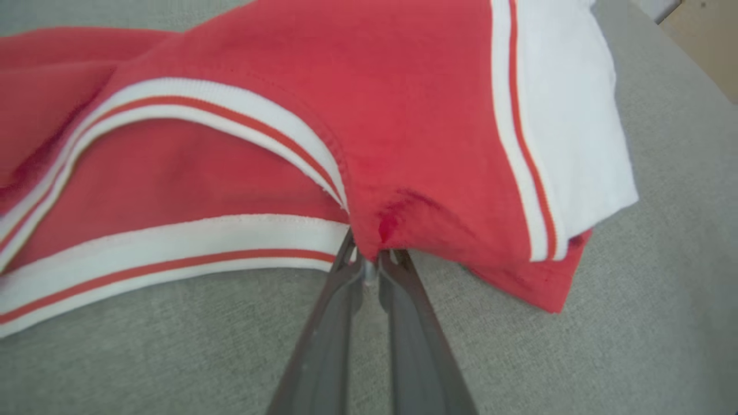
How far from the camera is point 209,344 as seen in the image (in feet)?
0.33

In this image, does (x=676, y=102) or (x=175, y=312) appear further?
(x=676, y=102)

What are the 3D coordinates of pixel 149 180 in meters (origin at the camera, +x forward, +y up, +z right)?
(0.100, 0.007, -0.078)

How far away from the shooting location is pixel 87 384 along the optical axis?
0.09 m

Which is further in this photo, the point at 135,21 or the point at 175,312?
the point at 135,21

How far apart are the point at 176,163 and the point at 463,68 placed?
4.21 inches

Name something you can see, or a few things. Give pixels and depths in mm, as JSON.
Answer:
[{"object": "garment", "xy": [403, 114], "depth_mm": 93}]

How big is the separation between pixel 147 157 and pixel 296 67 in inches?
2.43

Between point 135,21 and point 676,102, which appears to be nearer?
point 135,21

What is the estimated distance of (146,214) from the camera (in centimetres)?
10.1

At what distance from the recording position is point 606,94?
114mm

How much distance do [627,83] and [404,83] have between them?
0.867 feet

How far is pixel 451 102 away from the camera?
0.09 metres

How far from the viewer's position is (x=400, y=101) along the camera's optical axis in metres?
0.09

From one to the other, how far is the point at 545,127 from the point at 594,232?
0.10 meters

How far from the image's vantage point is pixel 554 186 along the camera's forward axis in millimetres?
89

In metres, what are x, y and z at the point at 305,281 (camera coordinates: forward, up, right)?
(0.116, -0.034, -0.025)

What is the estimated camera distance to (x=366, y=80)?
96 mm
